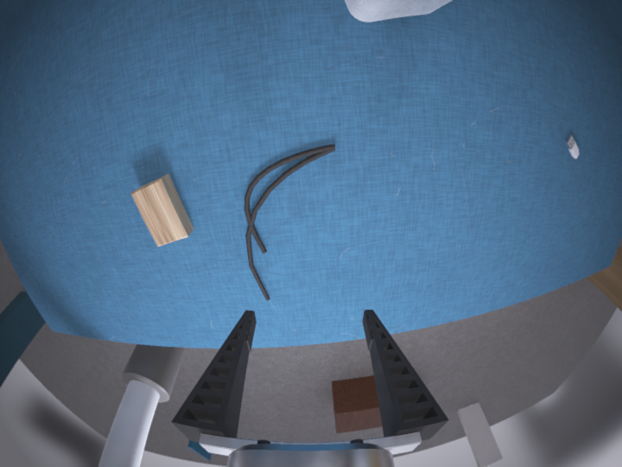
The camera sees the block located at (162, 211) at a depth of 8 inches.
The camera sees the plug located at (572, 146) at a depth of 7 inches.
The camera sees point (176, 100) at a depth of 7 inches.
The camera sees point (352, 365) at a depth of 62 inches.
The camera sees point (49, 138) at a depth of 6 inches.
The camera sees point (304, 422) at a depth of 78 inches.
